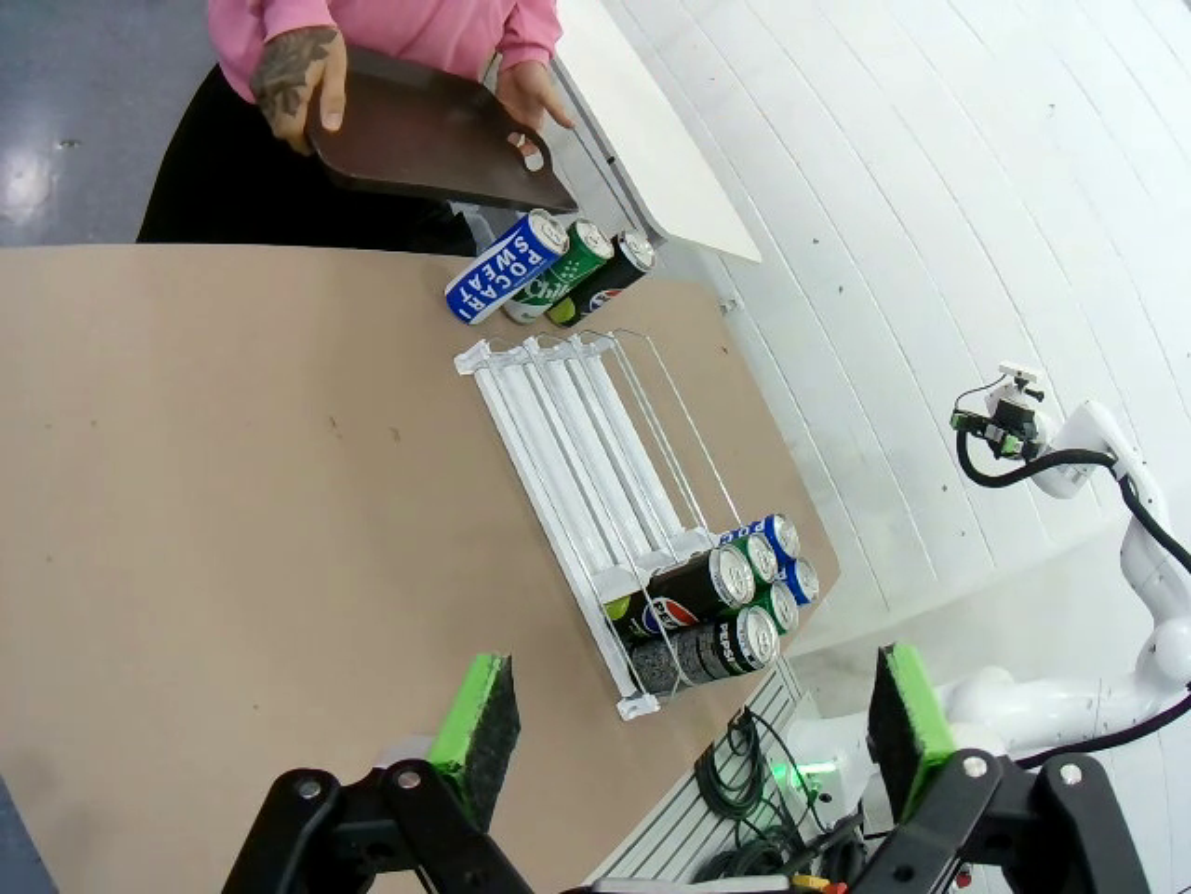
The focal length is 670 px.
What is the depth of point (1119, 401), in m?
1.46
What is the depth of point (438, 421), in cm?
58.5
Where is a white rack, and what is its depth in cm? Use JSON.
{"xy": [609, 516], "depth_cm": 69.8}
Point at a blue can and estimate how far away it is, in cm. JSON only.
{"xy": [535, 243], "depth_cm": 60.0}
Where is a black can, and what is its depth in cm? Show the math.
Pixel: (713, 585)
Endpoints: (670, 570), (694, 624)
Apparent size = √((694 − 670)² + (624 − 570)²) = 59 px
Physical size ≈ 5.2 cm
Distance from the camera = focal length × physical size / apparent size = 670 × 5.2 / 59 = 59.1 cm
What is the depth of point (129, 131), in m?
1.38
